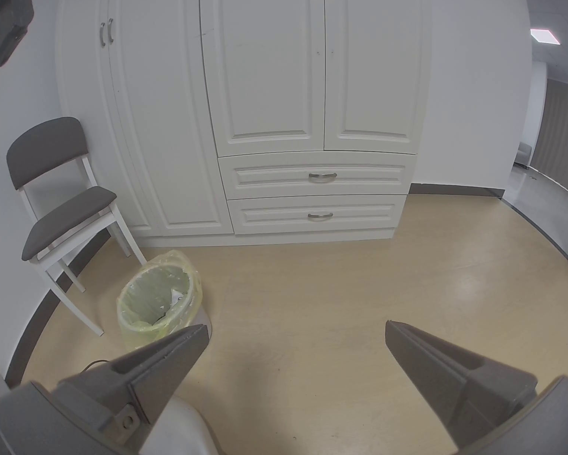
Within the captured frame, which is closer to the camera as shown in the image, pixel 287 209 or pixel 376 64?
pixel 376 64

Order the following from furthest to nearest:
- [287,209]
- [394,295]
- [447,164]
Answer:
1. [447,164]
2. [287,209]
3. [394,295]

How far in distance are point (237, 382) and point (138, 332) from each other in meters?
0.30

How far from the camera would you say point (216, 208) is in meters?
0.82

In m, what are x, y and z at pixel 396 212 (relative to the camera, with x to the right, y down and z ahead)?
(0.525, -0.072, 0.813)

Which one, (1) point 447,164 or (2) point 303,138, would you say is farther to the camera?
(1) point 447,164

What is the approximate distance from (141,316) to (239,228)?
21.36 inches

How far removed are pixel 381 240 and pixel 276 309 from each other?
63.5 centimetres

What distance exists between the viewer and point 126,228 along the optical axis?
59.6 cm

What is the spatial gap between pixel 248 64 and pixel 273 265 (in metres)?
0.77

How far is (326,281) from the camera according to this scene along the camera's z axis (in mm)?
739

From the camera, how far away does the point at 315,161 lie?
692mm

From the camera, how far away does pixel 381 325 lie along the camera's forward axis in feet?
1.83

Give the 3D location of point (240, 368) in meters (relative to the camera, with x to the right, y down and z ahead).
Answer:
(-0.132, 0.415, 0.484)

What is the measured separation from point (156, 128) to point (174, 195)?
29.1cm

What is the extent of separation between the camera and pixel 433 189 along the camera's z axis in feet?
4.25

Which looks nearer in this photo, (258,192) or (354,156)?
(354,156)

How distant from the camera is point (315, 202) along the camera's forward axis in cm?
79.1

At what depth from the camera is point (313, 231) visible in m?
0.90

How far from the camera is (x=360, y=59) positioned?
18.74 inches

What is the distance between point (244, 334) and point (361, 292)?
45.2 cm

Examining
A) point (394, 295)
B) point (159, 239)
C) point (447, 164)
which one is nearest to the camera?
point (394, 295)

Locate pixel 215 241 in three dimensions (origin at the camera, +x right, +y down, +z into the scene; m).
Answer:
(-0.347, 0.069, 0.943)
